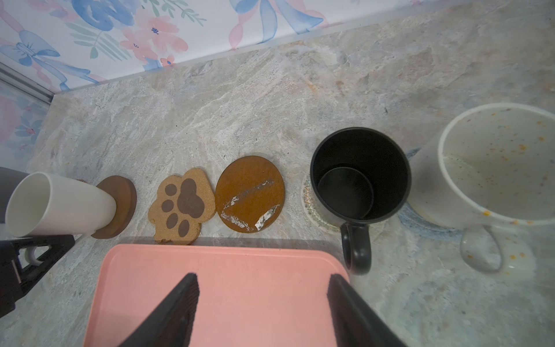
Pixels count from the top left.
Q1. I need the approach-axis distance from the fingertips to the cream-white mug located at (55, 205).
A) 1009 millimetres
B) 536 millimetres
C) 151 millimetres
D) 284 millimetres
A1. C) 151 millimetres

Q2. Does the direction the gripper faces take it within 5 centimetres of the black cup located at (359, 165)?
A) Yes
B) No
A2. B) No

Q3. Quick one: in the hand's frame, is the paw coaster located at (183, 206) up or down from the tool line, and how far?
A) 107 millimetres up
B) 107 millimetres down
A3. B) 107 millimetres down

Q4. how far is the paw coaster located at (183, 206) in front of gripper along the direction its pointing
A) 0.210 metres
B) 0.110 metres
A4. A) 0.210 metres

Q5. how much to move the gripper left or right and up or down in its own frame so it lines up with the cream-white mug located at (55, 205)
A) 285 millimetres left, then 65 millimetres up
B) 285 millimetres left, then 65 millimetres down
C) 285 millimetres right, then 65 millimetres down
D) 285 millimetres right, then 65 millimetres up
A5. B) 285 millimetres left, then 65 millimetres down

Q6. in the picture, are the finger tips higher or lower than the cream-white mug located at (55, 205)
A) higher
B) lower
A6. B) lower

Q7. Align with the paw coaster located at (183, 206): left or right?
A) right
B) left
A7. B) left

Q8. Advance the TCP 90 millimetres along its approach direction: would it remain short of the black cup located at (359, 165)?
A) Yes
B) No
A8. A) Yes

